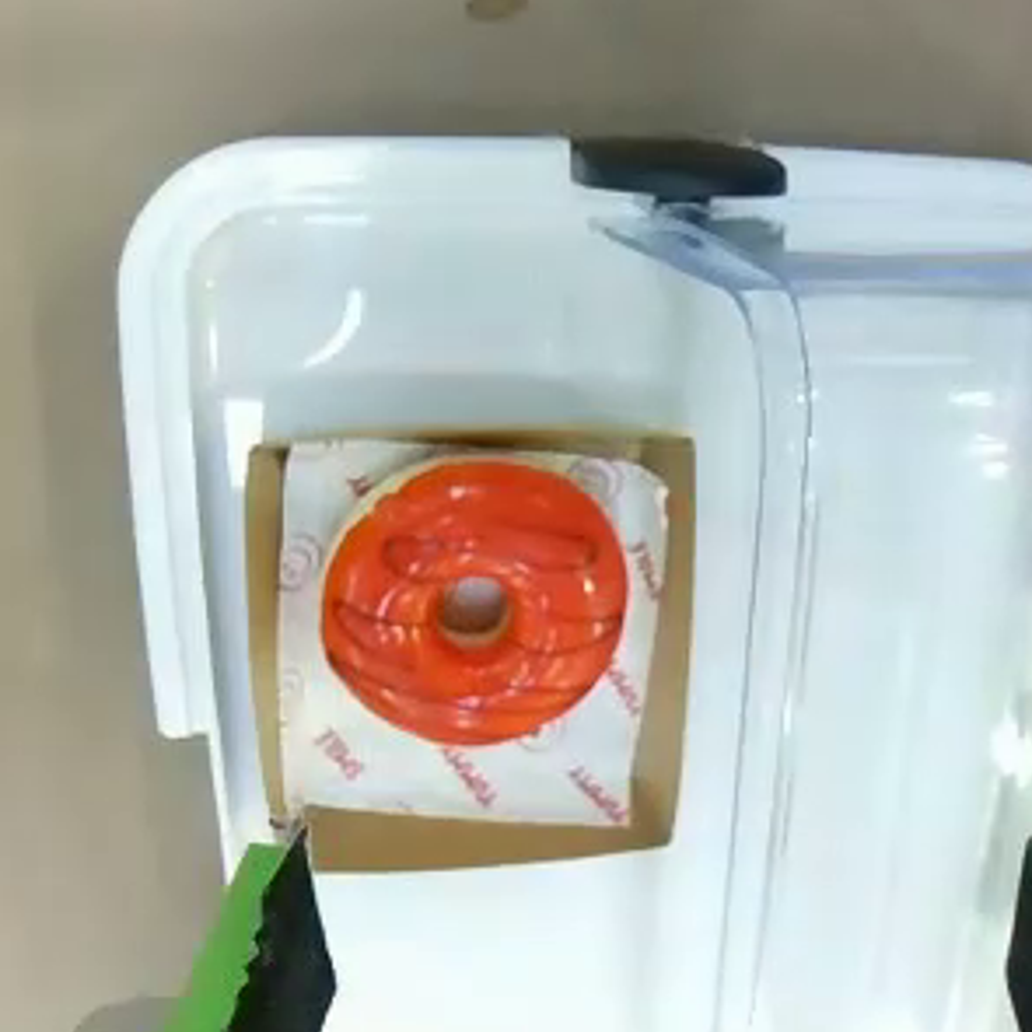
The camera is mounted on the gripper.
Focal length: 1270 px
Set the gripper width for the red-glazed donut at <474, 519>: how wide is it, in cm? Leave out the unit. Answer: 9
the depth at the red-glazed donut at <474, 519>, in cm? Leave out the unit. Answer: 36
